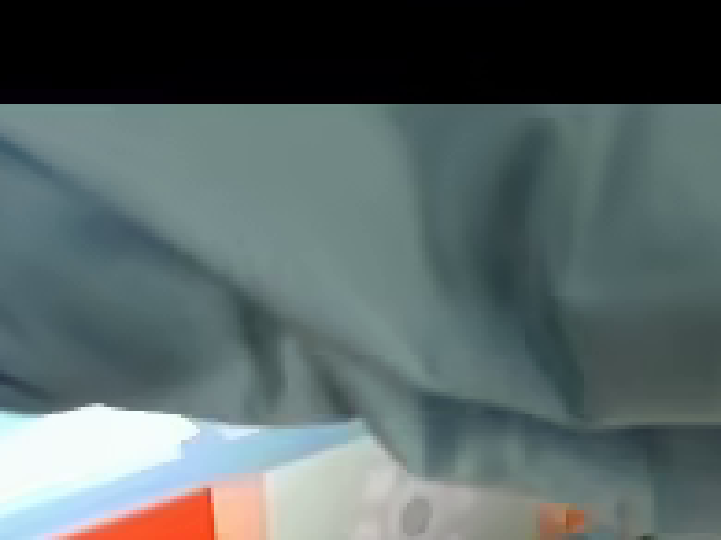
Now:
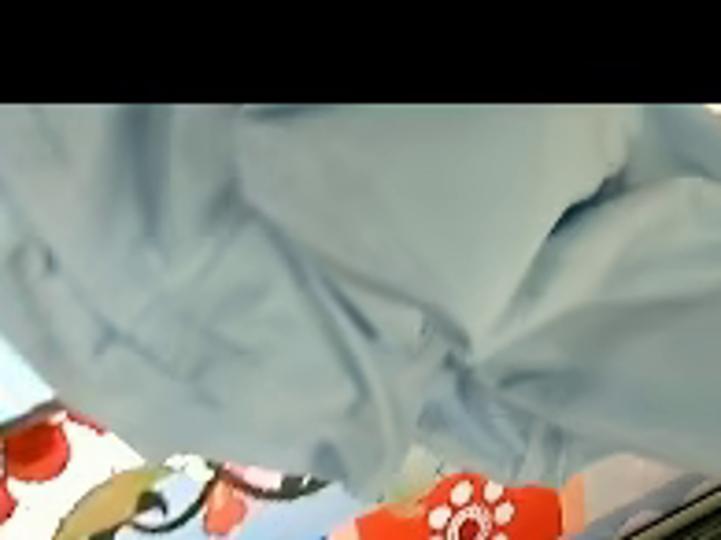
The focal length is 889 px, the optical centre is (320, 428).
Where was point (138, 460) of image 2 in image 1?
out of view
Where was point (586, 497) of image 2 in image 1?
out of view
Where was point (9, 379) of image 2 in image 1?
out of view
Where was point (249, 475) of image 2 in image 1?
out of view
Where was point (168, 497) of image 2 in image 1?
out of view
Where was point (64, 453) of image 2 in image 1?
out of view
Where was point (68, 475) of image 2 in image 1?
out of view
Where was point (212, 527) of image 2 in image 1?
out of view
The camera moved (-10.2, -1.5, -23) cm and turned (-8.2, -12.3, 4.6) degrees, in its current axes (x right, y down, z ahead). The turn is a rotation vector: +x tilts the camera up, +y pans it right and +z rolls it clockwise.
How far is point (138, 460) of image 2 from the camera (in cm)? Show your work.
Match in image 1: out of view, so can't triangulate
Estimated depth: about 37.4 cm
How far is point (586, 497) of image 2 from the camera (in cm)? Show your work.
Match in image 1: out of view, so can't triangulate
Estimated depth: about 51.1 cm
